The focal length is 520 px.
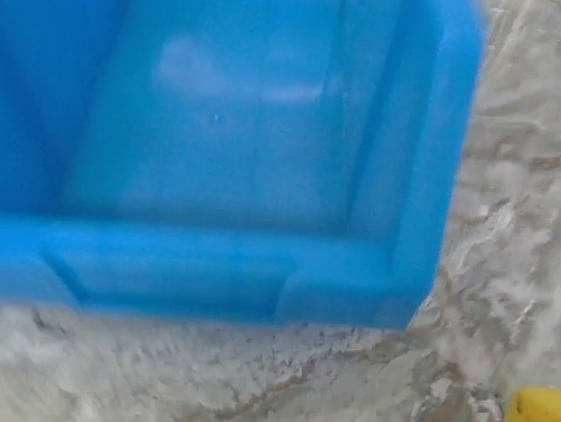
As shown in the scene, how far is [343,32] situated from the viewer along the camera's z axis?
288 millimetres

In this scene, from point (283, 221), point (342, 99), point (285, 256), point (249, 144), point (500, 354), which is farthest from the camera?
point (342, 99)

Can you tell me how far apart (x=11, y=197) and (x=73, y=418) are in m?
0.082

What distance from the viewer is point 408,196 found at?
14.1cm

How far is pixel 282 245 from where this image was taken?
15.1 centimetres

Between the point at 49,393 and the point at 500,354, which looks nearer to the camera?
the point at 49,393

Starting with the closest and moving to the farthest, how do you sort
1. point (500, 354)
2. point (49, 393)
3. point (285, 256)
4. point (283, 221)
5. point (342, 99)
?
point (285, 256) < point (49, 393) < point (500, 354) < point (283, 221) < point (342, 99)

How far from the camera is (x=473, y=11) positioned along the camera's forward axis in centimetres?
13.1

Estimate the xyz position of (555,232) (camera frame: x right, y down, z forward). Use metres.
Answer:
(0.118, 0.009, 0.231)

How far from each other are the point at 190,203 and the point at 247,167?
1.26 inches

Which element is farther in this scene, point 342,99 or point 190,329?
point 342,99

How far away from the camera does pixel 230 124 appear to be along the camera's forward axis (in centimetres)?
25.3

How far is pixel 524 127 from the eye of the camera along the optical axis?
0.268 meters

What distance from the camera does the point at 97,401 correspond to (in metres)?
0.176

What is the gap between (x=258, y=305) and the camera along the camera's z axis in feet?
0.529

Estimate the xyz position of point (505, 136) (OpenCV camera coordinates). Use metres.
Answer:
(0.111, -0.037, 0.264)

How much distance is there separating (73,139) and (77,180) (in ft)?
0.075

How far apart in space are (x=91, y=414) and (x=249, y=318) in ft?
0.213

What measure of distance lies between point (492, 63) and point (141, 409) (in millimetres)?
254

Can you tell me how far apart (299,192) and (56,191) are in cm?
10.7

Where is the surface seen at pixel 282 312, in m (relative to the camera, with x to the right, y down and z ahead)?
(0.000, 0.032, 0.164)

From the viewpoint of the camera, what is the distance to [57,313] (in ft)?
0.636

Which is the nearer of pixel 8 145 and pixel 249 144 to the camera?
pixel 8 145
